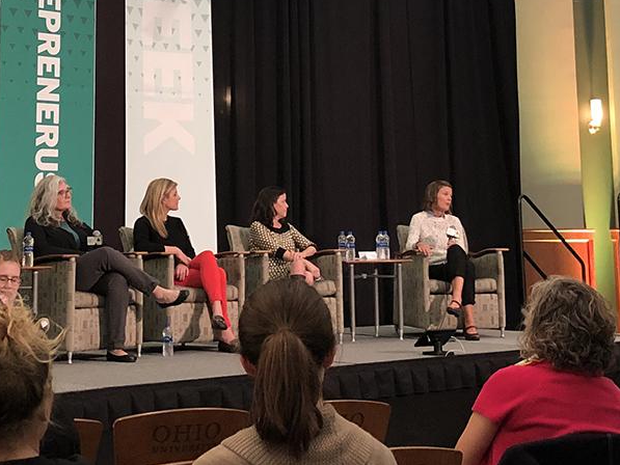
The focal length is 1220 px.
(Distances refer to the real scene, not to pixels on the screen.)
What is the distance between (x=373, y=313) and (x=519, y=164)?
65.2 inches

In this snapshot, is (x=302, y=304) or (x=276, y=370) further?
(x=302, y=304)

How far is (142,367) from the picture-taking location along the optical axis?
5.83 metres

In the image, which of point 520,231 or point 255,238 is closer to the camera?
point 255,238

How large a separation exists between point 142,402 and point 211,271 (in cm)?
173

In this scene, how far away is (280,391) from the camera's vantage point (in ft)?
6.61

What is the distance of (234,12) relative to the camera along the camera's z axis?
28.1ft

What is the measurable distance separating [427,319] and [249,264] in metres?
1.26

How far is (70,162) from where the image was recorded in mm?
7721

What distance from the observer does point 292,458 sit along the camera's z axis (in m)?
2.05

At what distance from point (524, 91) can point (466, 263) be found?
237 cm

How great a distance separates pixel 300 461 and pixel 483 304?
6.27m

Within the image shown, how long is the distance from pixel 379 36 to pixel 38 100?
2.83 meters

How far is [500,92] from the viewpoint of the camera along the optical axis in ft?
31.3

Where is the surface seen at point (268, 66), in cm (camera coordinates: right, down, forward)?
(-30, -119, 870)

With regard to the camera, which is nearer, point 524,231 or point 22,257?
point 22,257

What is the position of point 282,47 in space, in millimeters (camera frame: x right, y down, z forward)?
(-195, -1348, 8763)

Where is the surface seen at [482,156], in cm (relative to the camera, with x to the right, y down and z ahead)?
(134, -60, 950)

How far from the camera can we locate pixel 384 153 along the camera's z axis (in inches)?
360

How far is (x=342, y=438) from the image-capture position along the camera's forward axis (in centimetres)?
211

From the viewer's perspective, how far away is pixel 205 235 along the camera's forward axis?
27.3ft

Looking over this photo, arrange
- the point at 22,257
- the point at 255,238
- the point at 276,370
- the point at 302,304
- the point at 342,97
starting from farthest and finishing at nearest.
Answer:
the point at 342,97 → the point at 255,238 → the point at 22,257 → the point at 302,304 → the point at 276,370

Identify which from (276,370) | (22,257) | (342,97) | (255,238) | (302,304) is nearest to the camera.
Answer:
(276,370)
